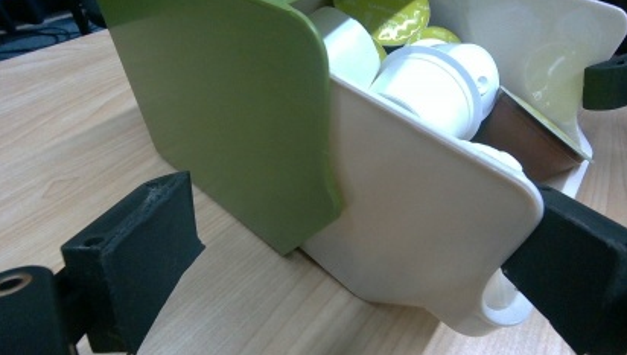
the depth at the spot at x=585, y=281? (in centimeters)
~6.2 centimeters
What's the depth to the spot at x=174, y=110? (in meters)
~0.164 meters
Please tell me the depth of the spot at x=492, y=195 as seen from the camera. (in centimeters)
~7.1 centimeters
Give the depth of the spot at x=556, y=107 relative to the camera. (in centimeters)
~17.4 centimeters
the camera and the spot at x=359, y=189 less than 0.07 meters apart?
no
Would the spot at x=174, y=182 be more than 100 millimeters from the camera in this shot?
no
